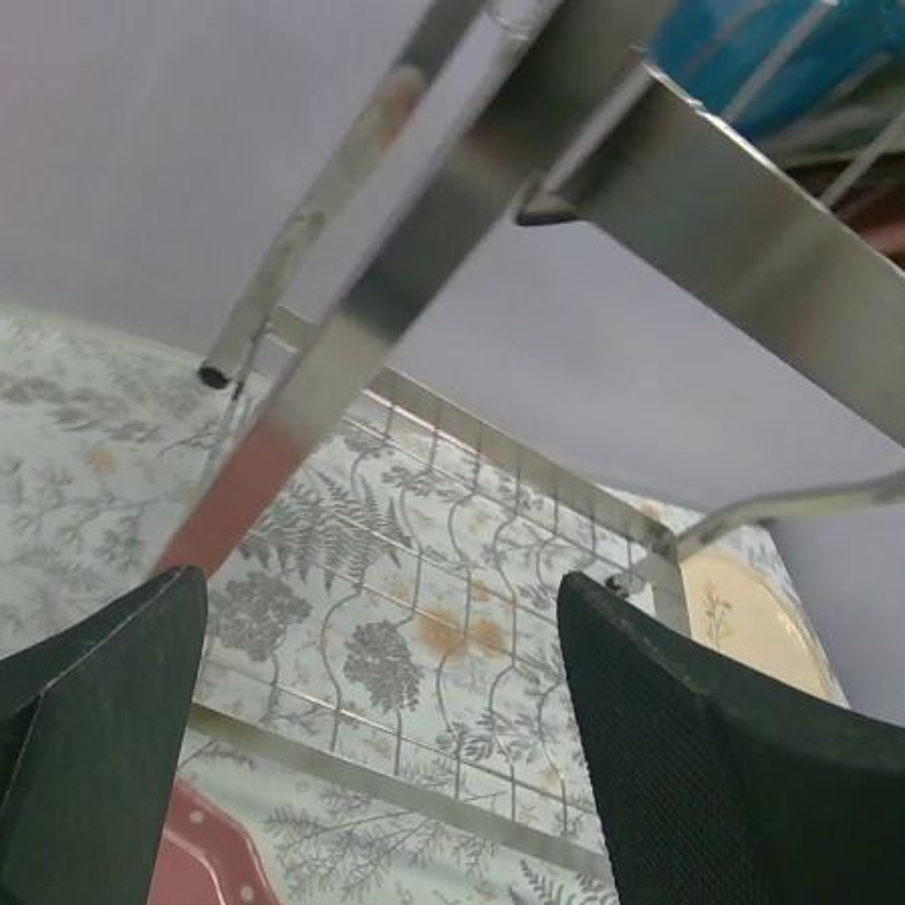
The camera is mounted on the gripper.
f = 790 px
If I nudge the gripper to the left, will it move toward the dish rack at 571,132? Answer: No.
i'm wondering: would 40 mm forward leave the fingertips short of the dish rack at 571,132? Answer: Yes.
